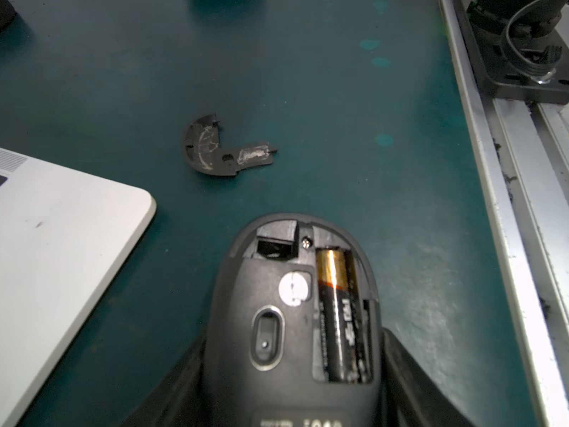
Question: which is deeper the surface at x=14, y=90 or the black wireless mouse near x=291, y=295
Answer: surface at x=14, y=90

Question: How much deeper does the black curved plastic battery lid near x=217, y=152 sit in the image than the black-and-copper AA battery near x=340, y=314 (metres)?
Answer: 0.082

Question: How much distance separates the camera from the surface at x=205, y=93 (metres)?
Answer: 0.186

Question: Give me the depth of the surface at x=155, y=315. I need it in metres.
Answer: 0.107

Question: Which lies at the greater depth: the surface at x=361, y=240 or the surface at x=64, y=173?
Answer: surface at x=64, y=173

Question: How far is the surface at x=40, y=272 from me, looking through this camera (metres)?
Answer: 0.114

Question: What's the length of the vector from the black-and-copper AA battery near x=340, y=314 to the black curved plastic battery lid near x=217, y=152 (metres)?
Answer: 0.119

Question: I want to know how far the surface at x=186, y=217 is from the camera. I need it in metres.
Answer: 0.131

